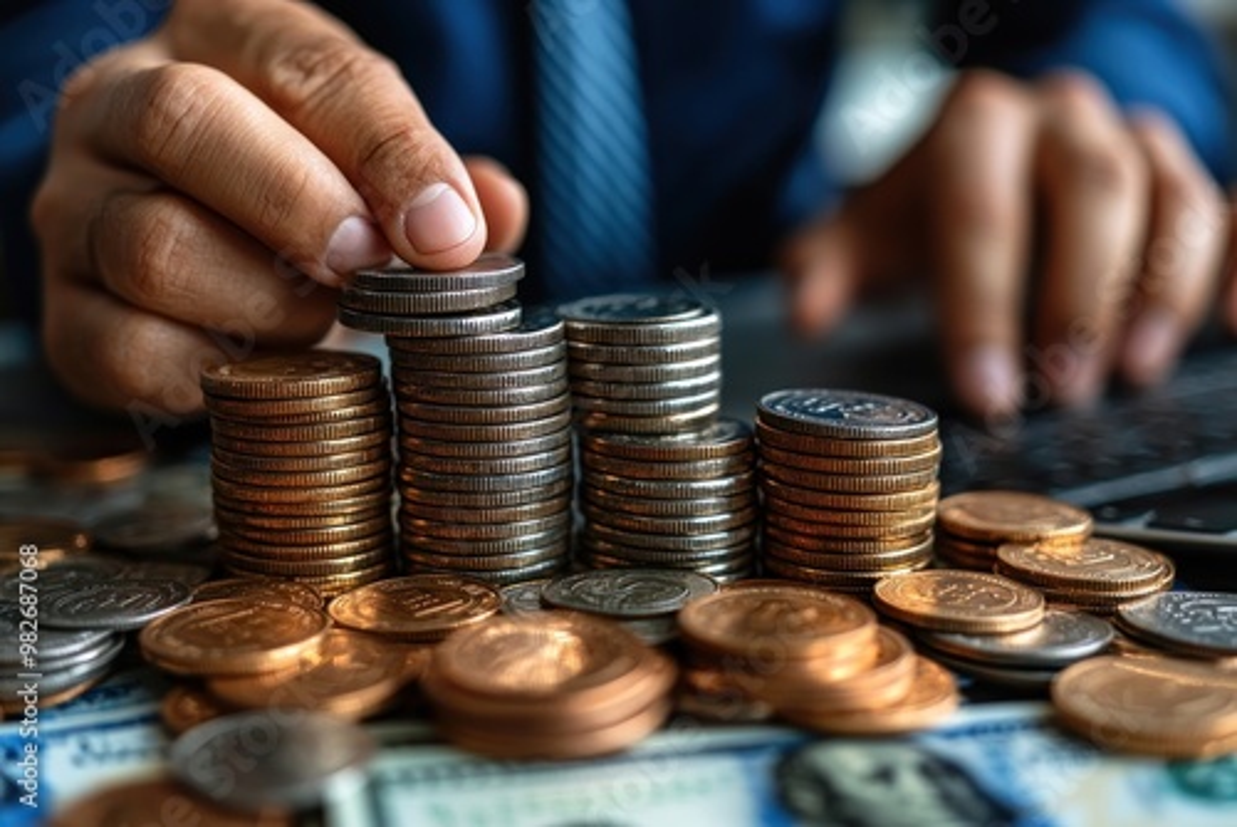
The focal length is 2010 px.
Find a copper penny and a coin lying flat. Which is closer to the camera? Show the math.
Copper penny: pixel (231, 637), depth ≈ 25.2 cm
Coin lying flat: pixel (273, 758), depth ≈ 22.6 cm
Comparison: 22.6 < 25.2
Answer: coin lying flat
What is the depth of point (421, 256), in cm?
27.5
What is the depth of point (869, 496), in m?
0.269
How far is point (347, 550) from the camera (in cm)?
27.5
